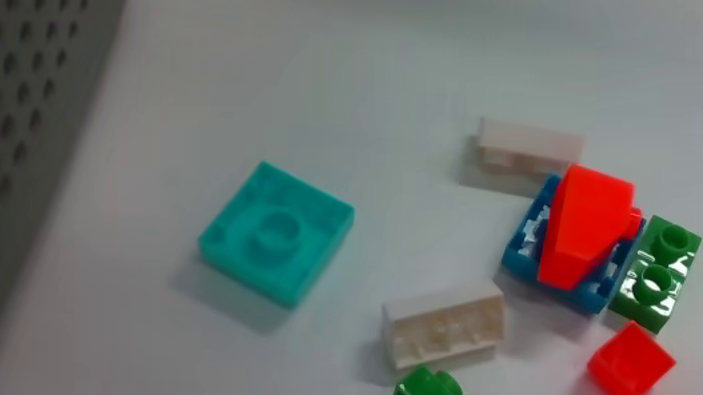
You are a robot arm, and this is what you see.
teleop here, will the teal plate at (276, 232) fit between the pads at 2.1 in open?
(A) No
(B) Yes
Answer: B
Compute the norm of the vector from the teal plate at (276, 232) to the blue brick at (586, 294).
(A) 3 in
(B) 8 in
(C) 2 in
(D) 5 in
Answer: A
